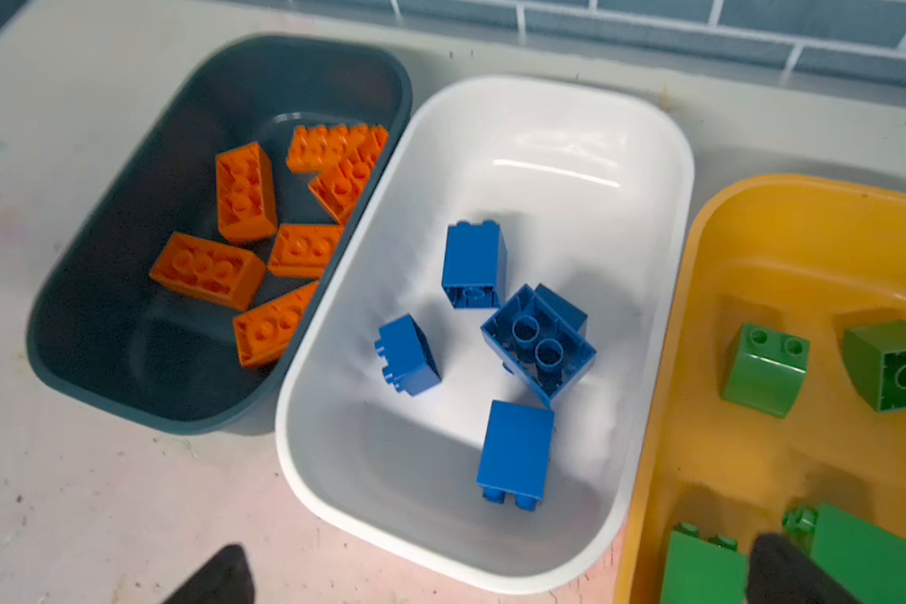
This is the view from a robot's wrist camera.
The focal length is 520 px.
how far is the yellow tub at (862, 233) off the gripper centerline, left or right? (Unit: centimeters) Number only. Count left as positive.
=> -19.5
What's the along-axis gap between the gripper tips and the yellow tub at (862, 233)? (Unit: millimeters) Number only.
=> 186
